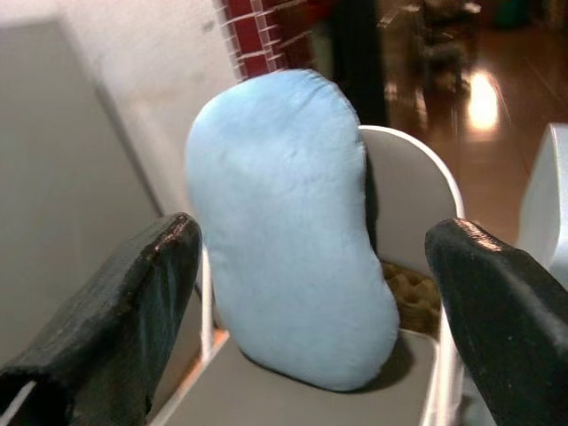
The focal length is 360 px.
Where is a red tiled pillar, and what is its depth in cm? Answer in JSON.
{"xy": [262, 31], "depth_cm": 51.7}
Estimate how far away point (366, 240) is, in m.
0.453
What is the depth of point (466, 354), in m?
0.084
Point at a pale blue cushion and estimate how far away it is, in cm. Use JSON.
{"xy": [289, 222], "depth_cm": 47.9}
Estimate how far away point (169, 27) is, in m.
0.606
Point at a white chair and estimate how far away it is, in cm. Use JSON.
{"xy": [413, 191], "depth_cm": 47.3}
